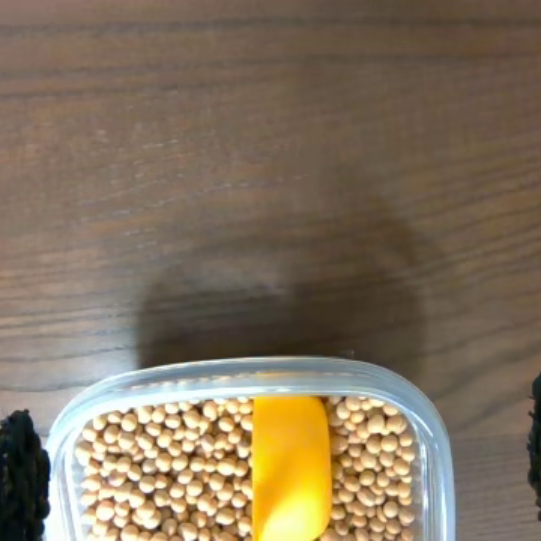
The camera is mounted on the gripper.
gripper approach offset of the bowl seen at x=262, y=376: 8 cm.
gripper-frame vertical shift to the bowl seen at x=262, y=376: Down 4 cm.
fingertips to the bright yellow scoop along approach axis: 7 cm.
